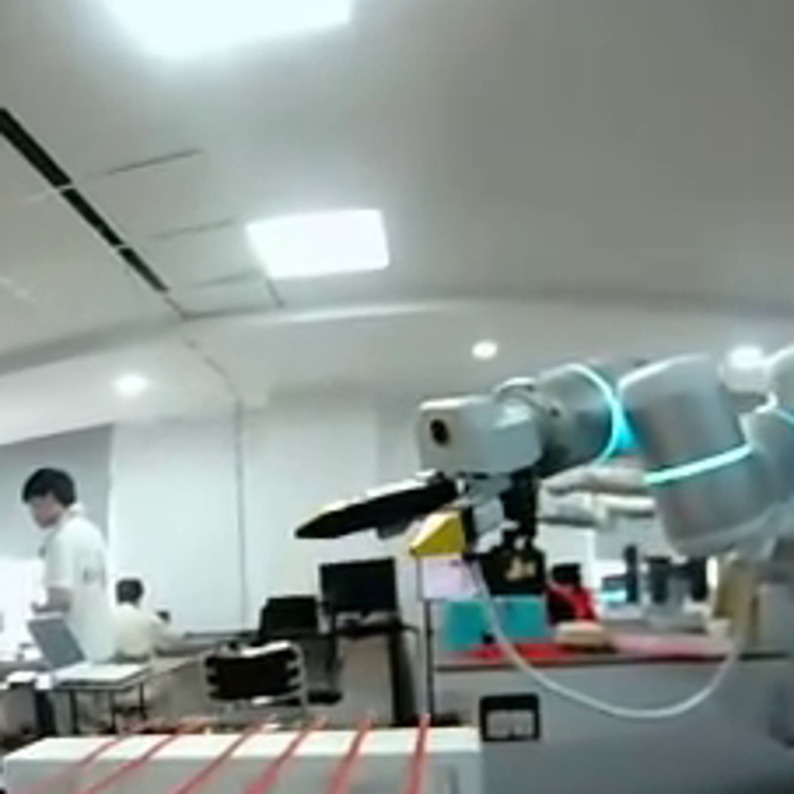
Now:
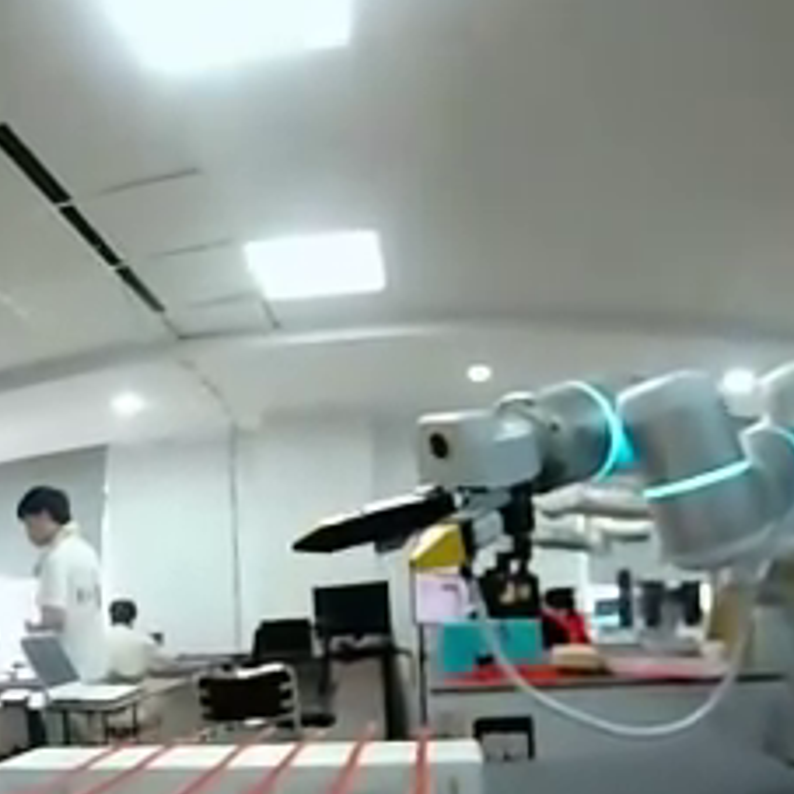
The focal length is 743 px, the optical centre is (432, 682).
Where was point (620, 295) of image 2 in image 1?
[626, 272]
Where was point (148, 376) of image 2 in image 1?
[152, 355]
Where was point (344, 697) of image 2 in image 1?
[351, 675]
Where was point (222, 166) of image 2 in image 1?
[223, 147]
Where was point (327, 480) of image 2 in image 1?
[333, 457]
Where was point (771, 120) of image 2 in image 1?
[776, 98]
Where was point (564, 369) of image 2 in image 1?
[569, 348]
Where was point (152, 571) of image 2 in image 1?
[158, 550]
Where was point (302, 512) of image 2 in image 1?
[307, 491]
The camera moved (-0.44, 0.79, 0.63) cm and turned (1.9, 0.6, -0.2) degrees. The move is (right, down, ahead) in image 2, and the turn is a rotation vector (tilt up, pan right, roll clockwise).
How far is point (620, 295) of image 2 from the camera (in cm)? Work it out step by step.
In image 1: (626, 272)
Lens distortion: too large to triangulate
Estimated depth ≈ 340.7 cm
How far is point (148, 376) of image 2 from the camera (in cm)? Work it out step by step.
In image 1: (152, 355)
Lens distortion: too large to triangulate
Estimated depth ≈ 392.8 cm
